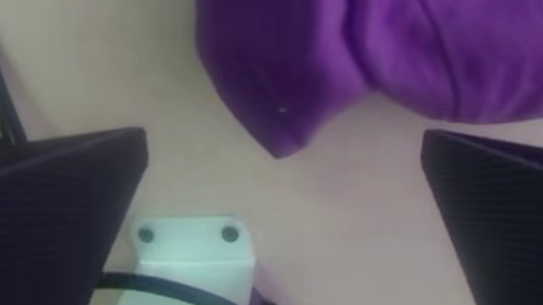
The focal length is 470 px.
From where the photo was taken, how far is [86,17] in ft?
0.571

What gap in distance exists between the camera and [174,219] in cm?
20.9

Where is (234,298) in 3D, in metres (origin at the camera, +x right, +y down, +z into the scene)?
(-0.015, 0.063, 0.192)

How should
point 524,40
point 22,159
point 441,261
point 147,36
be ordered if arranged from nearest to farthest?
point 22,159, point 524,40, point 147,36, point 441,261

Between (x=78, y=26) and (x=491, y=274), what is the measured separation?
0.169 m

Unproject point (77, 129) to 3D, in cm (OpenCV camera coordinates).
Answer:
(-8.5, -0.7, 19.6)

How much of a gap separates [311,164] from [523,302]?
123 mm

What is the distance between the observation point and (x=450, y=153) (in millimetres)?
99

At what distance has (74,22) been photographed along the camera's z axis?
0.576ft

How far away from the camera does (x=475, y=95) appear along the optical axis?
0.128 m

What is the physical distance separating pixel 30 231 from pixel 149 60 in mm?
120

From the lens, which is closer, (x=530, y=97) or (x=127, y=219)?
(x=530, y=97)

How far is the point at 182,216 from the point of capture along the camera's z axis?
0.685 ft

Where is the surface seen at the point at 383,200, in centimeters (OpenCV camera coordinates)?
(4.7, 2.2, 19.7)

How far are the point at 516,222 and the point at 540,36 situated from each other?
2.91 inches

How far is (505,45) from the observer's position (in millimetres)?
121

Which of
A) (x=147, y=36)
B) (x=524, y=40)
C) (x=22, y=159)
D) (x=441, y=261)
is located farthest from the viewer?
(x=441, y=261)

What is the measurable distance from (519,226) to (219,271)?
0.155 meters

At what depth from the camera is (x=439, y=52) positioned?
12.4 centimetres

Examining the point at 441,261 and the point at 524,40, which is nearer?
the point at 524,40

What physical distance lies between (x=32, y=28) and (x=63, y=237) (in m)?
0.135

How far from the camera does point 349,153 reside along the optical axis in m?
0.189

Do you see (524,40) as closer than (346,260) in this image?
Yes
